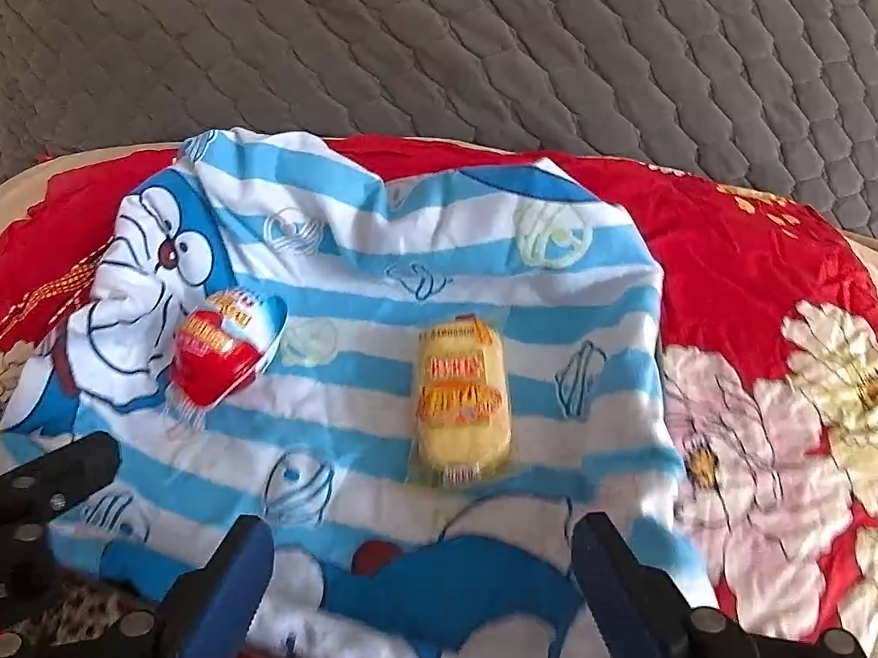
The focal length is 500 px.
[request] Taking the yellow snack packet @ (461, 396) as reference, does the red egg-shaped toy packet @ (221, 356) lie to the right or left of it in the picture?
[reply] Left.
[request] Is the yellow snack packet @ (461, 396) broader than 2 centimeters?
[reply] Yes.
